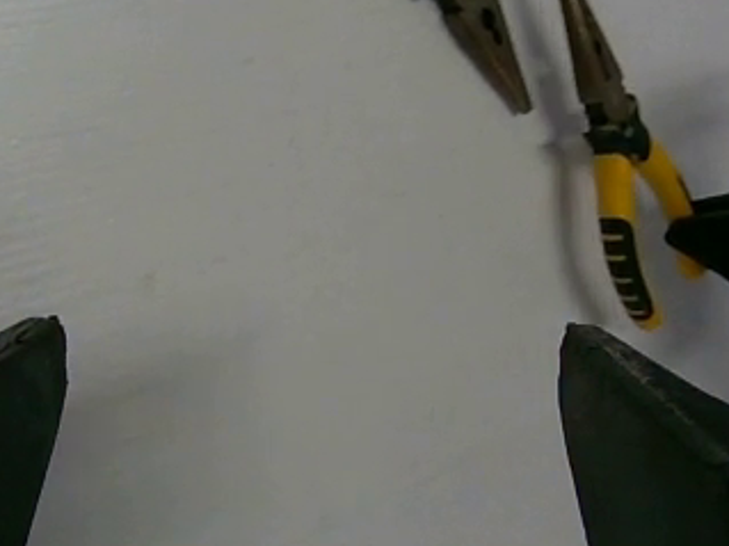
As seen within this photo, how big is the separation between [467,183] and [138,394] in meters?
0.154

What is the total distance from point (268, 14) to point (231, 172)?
0.175 ft

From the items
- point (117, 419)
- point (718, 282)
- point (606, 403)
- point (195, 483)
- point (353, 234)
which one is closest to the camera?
point (606, 403)

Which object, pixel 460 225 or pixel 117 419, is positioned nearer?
pixel 117 419

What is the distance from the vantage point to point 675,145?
443mm

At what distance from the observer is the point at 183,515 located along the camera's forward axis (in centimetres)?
29.7

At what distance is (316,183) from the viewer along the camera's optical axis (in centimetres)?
31.2

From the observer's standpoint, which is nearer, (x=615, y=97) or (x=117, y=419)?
(x=117, y=419)

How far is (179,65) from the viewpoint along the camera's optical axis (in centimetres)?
27.4

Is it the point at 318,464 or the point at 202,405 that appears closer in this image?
the point at 202,405

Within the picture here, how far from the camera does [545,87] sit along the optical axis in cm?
37.9

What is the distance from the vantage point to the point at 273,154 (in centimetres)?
30.0

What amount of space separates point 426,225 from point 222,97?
3.96 inches

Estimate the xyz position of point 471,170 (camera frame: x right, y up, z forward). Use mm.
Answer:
(42, 41, 358)

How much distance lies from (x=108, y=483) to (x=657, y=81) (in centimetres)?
30.7

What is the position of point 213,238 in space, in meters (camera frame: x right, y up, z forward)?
(-0.049, 0.011, 0.290)

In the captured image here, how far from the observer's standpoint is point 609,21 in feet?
1.312

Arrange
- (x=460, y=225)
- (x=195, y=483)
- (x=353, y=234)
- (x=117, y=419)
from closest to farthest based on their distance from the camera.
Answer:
(x=117, y=419) → (x=195, y=483) → (x=353, y=234) → (x=460, y=225)

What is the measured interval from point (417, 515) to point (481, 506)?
37 mm

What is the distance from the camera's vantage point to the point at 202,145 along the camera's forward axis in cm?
28.3

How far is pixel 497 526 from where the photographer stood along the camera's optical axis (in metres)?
0.397

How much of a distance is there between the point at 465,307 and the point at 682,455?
0.892 feet

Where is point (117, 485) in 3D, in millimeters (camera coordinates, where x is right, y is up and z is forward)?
(-77, -66, 281)
